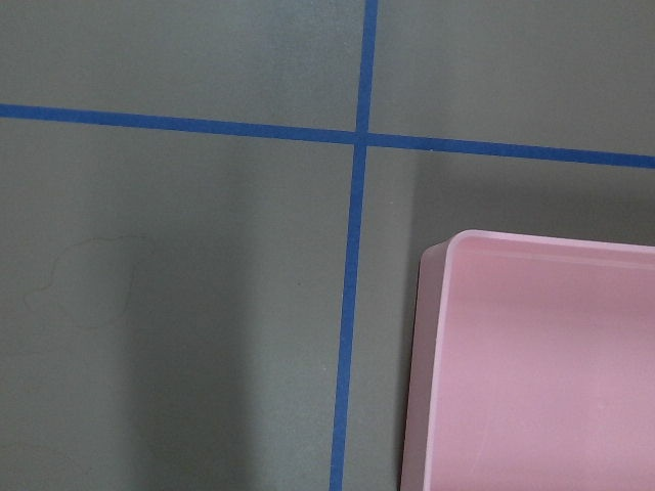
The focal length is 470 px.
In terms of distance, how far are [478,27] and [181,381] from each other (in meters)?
0.37

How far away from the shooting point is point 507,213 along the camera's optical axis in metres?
0.38

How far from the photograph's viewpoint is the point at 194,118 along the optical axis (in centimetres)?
37.0

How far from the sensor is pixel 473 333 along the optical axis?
37.8 centimetres

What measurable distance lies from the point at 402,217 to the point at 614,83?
0.20m

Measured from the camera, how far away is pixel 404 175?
0.38 m

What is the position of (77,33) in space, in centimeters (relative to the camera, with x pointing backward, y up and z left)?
(-36.6, 16.4, 19.5)

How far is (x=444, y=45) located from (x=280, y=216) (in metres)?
0.19

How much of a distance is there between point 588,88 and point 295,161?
0.24 meters

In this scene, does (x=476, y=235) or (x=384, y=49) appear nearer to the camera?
(x=476, y=235)

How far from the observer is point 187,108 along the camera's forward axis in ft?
1.21

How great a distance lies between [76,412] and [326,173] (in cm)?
27.0

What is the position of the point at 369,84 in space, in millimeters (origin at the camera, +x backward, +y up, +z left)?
(-375, 127, -33)

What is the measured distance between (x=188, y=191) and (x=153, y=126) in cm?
5.8

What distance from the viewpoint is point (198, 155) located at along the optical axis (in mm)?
370

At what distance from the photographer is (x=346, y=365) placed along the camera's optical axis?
0.38 meters

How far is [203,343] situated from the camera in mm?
371

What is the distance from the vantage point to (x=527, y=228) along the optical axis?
1.250 feet

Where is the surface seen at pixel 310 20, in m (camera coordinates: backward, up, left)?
(-0.373, 0.176, 0.014)

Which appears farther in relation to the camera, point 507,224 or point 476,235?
point 507,224
